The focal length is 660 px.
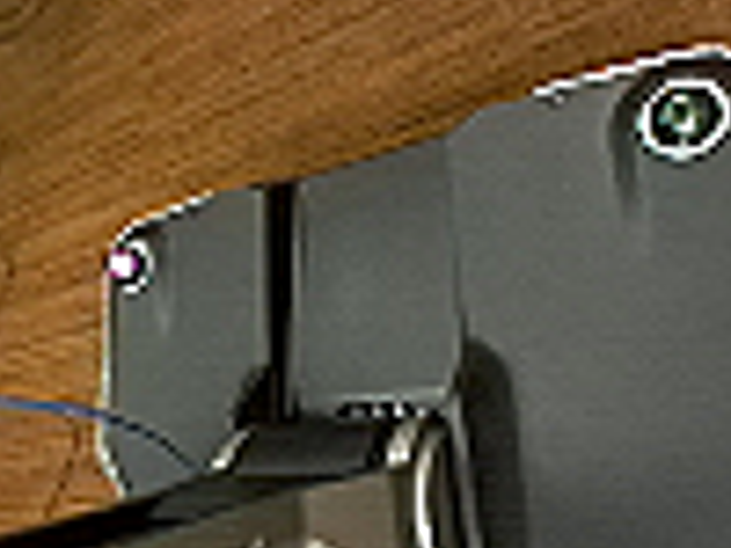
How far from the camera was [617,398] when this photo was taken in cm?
44.6

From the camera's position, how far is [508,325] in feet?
1.60

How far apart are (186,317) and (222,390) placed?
0.308 feet

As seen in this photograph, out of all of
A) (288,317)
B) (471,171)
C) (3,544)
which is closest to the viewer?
(3,544)

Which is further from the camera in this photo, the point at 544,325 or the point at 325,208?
the point at 325,208

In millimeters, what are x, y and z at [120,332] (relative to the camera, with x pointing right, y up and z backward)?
(-266, -64, -717)

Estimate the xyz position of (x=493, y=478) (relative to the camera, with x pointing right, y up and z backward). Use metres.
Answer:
(0.091, -0.145, -0.464)

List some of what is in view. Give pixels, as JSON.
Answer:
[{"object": "brown floor", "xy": [120, 62]}]

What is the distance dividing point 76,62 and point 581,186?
810 mm

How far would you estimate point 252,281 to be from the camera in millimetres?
632

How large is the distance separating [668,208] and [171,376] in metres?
0.48

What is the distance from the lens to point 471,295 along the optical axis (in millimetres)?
506

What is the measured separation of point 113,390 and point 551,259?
0.48 meters

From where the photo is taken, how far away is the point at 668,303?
443mm

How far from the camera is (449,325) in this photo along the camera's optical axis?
550 mm

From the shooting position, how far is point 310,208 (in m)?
0.67

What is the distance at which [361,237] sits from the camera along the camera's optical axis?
0.63 metres
